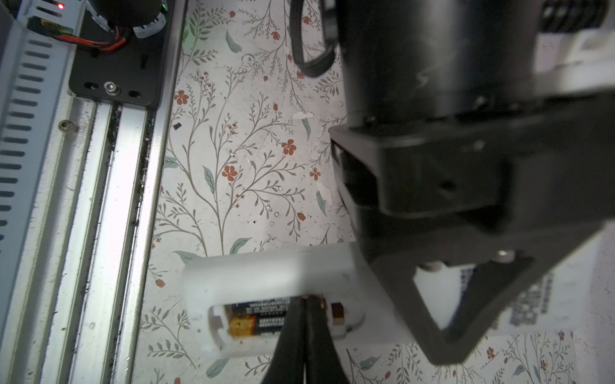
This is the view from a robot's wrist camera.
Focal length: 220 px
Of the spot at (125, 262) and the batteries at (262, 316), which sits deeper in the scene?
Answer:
Farther: the spot at (125, 262)
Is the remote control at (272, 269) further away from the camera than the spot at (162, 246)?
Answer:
Nope.
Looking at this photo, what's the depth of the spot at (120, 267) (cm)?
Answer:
It's about 19.9 cm away.
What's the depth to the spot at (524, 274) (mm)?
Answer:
Roughly 69 mm from the viewpoint.
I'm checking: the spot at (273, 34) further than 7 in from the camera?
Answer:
Yep.
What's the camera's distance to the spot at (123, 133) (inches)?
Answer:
8.4 in.
